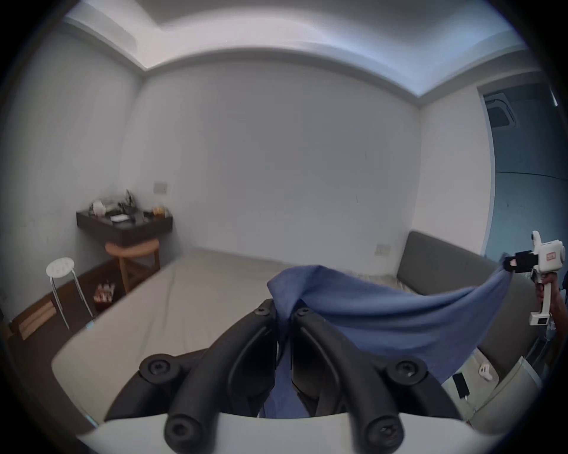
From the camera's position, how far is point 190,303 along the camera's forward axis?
705mm

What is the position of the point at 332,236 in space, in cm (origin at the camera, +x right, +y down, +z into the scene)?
(41.4, 7.8, 140.0)

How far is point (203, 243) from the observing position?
1.419m

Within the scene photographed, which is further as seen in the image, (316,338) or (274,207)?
(274,207)

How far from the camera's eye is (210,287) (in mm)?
890

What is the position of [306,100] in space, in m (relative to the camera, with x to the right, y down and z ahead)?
(0.196, -1.104, 1.177)

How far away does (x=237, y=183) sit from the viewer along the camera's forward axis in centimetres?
132.1

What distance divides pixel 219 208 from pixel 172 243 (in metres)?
0.644

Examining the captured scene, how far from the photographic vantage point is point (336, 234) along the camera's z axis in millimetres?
1396

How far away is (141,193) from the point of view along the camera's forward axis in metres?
1.323

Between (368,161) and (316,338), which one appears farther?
(368,161)

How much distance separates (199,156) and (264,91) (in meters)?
0.820

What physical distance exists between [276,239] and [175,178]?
109.7 centimetres

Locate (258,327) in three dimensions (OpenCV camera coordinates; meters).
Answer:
(-0.013, 0.051, 0.076)

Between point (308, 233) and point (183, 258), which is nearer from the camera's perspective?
point (183, 258)

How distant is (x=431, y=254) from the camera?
1.009 m

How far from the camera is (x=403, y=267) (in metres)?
1.342

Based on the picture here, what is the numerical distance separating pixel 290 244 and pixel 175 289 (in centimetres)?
94.2

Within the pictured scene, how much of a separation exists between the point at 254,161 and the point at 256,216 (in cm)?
46.0

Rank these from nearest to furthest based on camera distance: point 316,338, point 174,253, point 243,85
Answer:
1. point 316,338
2. point 243,85
3. point 174,253

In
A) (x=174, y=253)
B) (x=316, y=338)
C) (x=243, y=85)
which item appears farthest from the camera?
(x=174, y=253)

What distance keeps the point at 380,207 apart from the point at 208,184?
152.7 centimetres

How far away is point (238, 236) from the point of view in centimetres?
140.3
